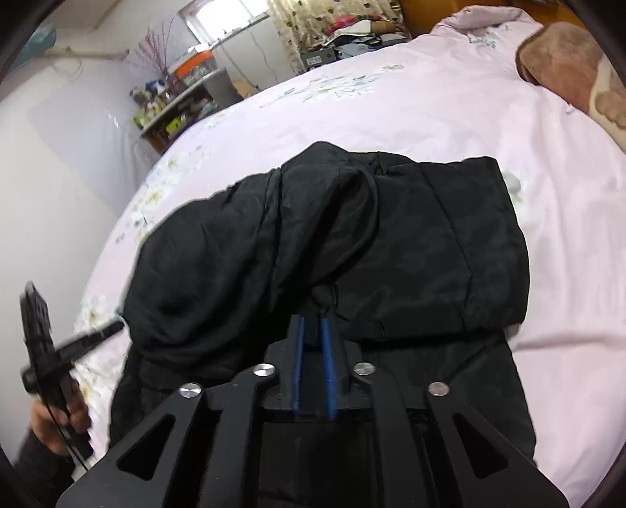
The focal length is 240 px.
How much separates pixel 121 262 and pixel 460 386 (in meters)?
0.717

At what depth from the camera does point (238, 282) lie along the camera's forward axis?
145 mm

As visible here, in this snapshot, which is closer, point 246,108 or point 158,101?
point 246,108

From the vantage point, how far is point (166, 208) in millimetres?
549

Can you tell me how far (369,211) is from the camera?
0.549 feet

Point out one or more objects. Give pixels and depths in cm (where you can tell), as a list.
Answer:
- white wall [58, 176]
- jacket [352, 243]: 16.2 cm

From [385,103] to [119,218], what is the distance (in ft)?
5.175

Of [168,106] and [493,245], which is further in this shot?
[168,106]

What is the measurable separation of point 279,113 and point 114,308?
0.680 metres

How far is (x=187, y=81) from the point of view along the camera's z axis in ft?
4.160

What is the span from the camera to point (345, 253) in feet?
0.529

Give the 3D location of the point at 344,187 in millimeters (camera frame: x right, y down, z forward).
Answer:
(23, -53, 162)

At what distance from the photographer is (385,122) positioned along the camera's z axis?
37.7 centimetres

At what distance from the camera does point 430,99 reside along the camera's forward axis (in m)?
0.365

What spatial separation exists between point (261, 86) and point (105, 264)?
177.2 centimetres

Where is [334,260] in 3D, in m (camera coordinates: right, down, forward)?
(0.016, -0.001, 0.161)

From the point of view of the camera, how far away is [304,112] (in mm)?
541

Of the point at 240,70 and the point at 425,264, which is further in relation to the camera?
the point at 240,70
